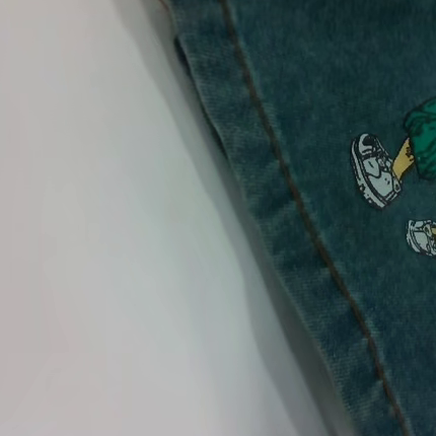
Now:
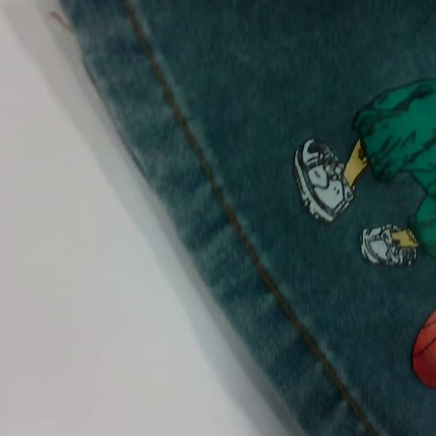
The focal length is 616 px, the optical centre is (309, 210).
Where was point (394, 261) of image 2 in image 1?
[433, 253]
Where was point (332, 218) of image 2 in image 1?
[383, 205]
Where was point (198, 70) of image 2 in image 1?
[274, 59]
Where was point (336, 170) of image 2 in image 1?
[386, 163]
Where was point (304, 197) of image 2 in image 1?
[359, 183]
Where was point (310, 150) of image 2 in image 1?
[365, 143]
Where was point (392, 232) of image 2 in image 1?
[432, 227]
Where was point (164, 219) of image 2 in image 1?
[235, 189]
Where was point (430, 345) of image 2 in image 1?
out of view
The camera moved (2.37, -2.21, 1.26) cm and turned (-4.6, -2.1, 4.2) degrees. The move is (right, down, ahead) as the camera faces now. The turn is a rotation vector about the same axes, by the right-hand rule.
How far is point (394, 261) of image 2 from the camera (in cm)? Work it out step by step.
In image 1: (433, 253)
Lens distortion: small
With the camera's turn undone = (433, 253) rotated by (4.6, 2.1, -4.2) degrees = (457, 194)
Parallax in y = 194 - 261 = -67 px
Pixels from centre = 194 - 210 = -16 px
Depth = (focal length * move down - pixels from centre * move ahead) / parallax = (616 * (-2.21) - (-16) * 1.26) / (-67) = (-1361.36 - (-20.16)) / (-67) = -1341.2 / (-67) = 20.0 cm
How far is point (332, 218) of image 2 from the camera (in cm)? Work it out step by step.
In image 1: (383, 205)
Lens distortion: small
With the camera's turn undone = (383, 205) rotated by (4.6, 2.1, -4.2) degrees = (404, 149)
Parallax in x = 404 - 332 = 72 px
Pixels from centre = 404 - 309 = 95 px
Depth = (focal length * move right - pixels from centre * move ahead) / parallax = (616 * 2.37 - 95 * 1.26) / 72 = (1459.92 - 119.7) / 72 = 1340.22 / 72 = 18.6 cm
